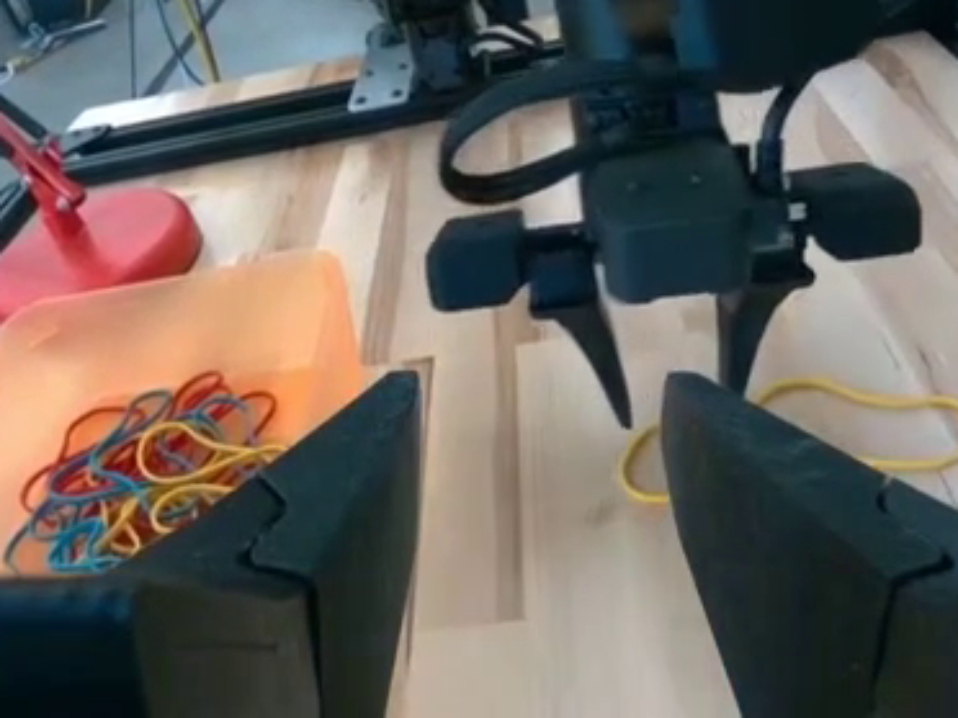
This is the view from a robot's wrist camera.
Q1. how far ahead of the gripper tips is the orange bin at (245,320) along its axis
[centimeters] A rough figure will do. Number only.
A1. 31

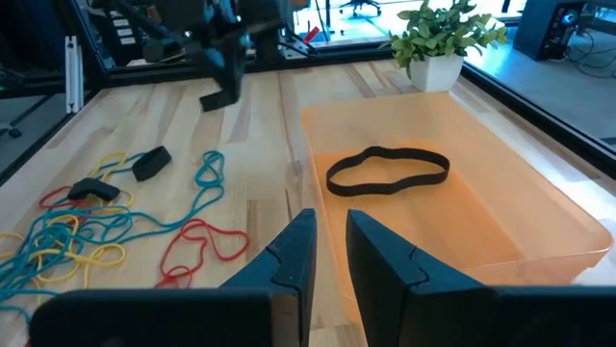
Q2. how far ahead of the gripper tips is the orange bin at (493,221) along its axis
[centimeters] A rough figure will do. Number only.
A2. 17

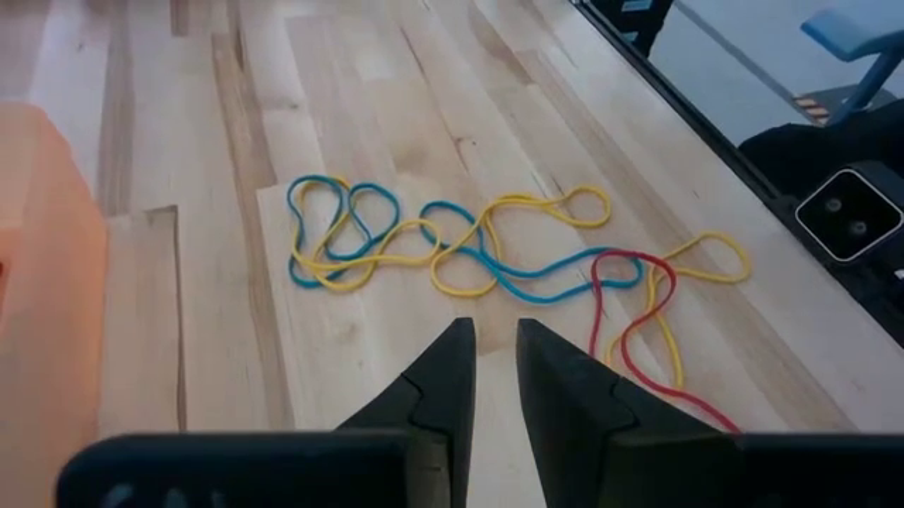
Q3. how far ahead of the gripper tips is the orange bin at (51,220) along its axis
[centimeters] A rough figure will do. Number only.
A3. 9

